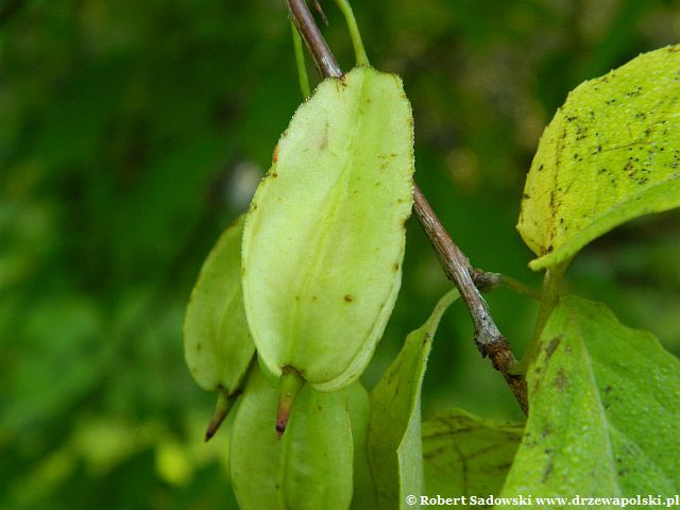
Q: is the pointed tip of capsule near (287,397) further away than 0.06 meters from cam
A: yes
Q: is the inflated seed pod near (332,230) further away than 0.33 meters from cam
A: no
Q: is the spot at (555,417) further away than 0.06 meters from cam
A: yes
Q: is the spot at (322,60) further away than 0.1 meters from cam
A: yes
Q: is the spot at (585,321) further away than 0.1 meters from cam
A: yes
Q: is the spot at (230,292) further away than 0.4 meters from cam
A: no
